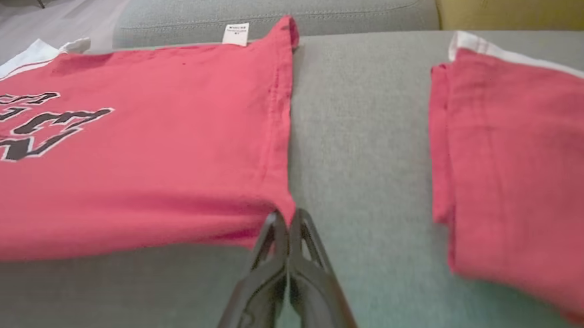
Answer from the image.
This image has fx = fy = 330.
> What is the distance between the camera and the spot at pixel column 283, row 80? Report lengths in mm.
256 mm.
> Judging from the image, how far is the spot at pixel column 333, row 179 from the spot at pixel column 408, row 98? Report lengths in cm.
9.7 cm.
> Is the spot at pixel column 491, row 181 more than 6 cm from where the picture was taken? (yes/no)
Yes.
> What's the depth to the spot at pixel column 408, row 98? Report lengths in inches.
9.8 in.
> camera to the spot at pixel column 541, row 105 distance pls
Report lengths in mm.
168 mm.
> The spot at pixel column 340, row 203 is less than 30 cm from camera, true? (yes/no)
Yes.
